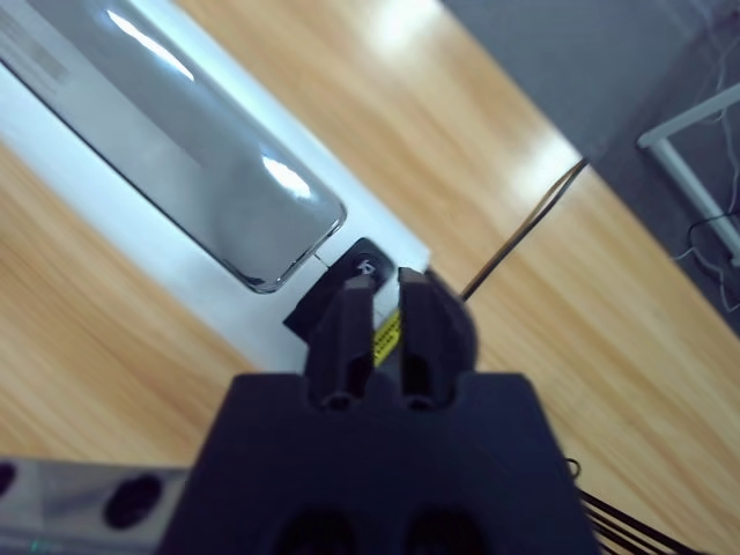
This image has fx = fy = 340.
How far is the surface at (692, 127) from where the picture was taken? 154 cm
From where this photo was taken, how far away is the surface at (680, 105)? 152 cm
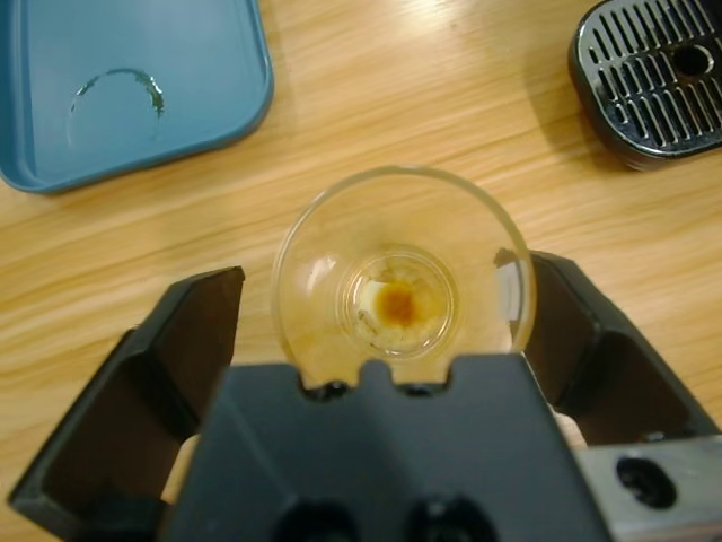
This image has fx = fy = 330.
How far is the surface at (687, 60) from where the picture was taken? 15 cm
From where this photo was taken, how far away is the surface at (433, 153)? 18 cm
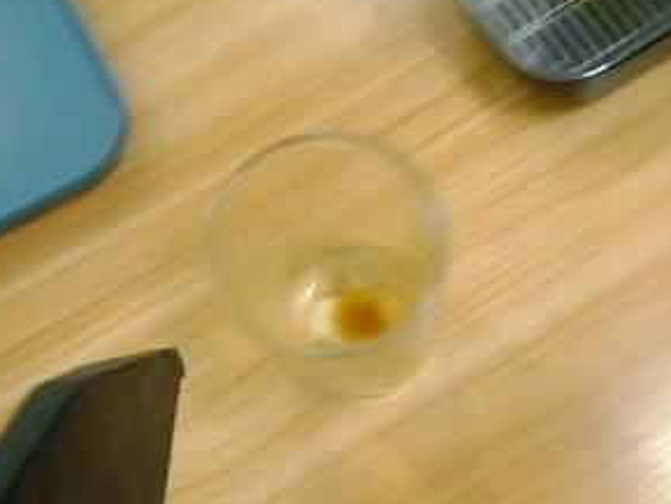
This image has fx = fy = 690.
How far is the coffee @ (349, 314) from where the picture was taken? 29 cm
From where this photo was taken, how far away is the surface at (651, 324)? 27 cm
